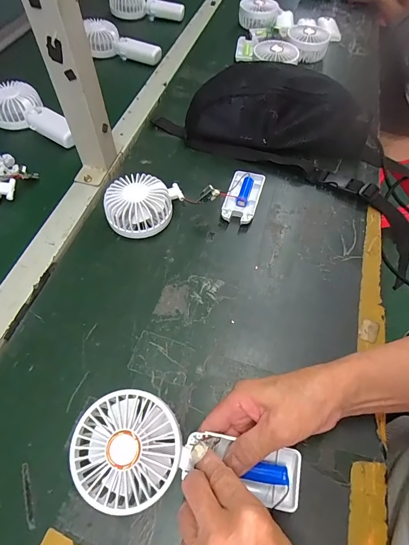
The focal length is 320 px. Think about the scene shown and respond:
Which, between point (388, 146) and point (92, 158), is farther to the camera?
point (388, 146)

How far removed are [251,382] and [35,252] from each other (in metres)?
0.308

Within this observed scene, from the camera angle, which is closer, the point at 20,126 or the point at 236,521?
the point at 236,521

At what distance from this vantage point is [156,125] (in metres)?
0.548

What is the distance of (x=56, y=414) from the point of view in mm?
313

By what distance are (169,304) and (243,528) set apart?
23.1cm

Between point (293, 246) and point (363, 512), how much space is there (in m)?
0.279

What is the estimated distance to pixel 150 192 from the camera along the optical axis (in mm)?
414

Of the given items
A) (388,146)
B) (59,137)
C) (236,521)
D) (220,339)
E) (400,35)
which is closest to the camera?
(236,521)

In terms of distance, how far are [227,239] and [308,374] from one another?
218mm

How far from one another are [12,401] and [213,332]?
8.37 inches

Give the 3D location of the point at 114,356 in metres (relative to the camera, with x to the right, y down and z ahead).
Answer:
(-0.097, 0.090, 0.346)

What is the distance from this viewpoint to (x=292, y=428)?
0.244m

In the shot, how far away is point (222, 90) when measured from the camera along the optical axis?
0.466 meters

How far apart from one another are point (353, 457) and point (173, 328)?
21.2cm

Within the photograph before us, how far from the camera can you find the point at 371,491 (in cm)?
27.7

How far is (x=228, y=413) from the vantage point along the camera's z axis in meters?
0.276

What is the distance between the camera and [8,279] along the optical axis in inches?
15.15

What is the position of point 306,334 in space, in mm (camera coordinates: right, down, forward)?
(114, 69, 358)

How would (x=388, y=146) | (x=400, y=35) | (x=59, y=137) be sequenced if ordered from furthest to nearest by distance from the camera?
(x=388, y=146) → (x=400, y=35) → (x=59, y=137)

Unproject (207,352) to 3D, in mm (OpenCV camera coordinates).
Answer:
(3, 86, 346)

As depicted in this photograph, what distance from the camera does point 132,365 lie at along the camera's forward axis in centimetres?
34.0

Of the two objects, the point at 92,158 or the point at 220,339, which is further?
the point at 92,158
